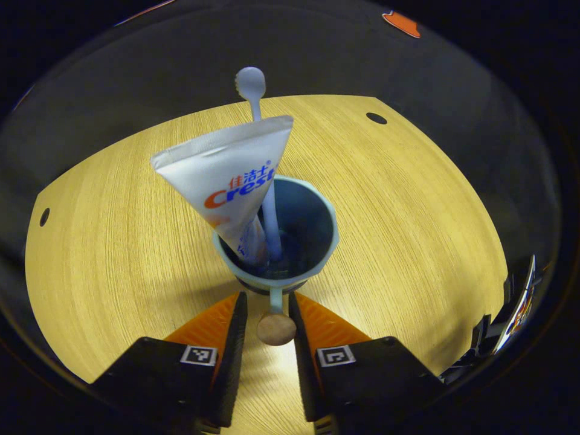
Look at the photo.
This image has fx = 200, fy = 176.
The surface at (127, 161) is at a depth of 29 centimetres.
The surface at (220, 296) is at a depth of 20 centimetres.
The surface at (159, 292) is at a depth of 18 centimetres.
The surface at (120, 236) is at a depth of 21 centimetres.
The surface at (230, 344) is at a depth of 7 centimetres.
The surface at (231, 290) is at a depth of 20 centimetres.
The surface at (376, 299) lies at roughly 22 centimetres from the camera.
